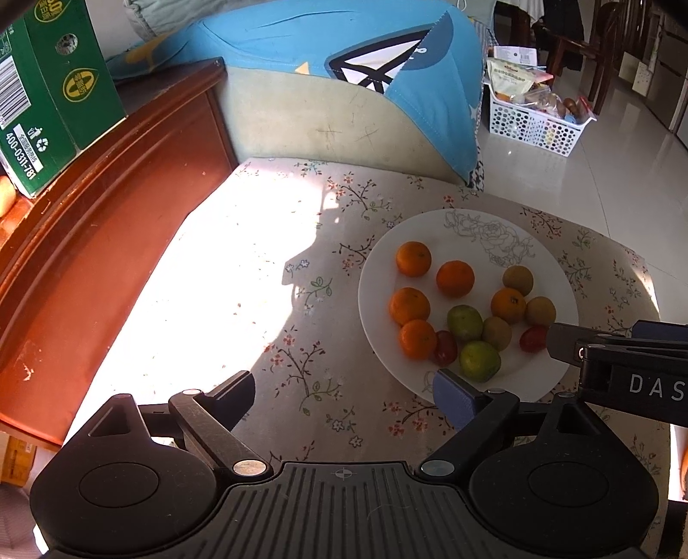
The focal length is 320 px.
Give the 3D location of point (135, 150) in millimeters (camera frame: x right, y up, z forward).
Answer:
(-212, 149, 249)

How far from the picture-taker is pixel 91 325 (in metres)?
0.254

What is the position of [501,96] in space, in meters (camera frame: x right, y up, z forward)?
(0.543, 0.700, 0.860)

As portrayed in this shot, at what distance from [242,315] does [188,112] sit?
0.250m

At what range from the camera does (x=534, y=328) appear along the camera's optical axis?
9.03 inches

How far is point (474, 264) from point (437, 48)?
0.214m

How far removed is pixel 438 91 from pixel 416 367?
260mm

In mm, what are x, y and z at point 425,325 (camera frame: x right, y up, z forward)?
(58, -20, 226)

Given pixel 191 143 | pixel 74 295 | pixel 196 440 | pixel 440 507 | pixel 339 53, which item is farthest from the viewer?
pixel 191 143

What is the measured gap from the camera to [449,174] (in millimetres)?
343

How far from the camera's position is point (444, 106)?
0.891 feet

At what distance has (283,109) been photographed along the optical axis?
0.337 meters

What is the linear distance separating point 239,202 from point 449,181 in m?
0.255

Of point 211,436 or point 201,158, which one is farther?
point 201,158

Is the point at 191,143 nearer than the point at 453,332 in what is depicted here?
No

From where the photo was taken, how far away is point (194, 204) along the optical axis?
0.365 metres

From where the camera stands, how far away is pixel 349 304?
11.08 inches

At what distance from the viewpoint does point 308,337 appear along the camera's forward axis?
0.268 m

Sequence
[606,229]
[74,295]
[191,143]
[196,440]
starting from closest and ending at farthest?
1. [196,440]
2. [74,295]
3. [191,143]
4. [606,229]

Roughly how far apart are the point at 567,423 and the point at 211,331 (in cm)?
27.9

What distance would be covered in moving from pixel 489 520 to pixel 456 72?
1.088ft

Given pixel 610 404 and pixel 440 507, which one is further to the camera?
pixel 610 404

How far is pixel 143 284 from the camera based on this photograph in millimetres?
318
